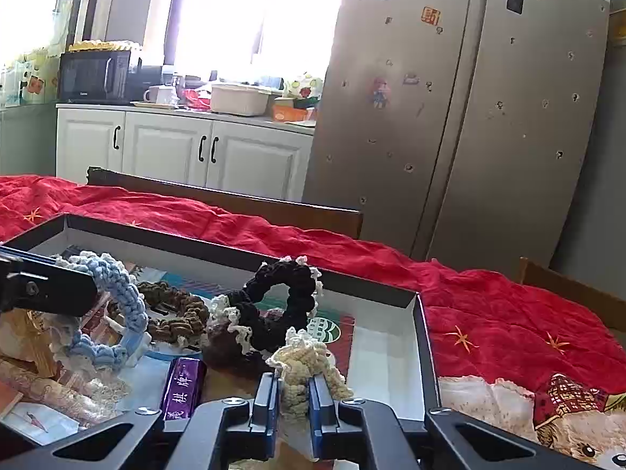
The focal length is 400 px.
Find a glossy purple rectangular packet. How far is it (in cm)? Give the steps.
Location: (183, 386)
Endpoints: (166, 386), (200, 393)
Apparent size = √((200 − 166)² + (393 − 386)²) = 35 px
Physical size ≈ 1.8 cm
Depth = focal length × physical size / apparent size = 400 × 1.8 / 35 = 20.6 cm
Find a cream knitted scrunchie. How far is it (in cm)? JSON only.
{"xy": [305, 367], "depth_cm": 14.3}
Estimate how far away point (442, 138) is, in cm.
111.8
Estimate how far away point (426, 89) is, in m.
1.062
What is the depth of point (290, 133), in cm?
154.0
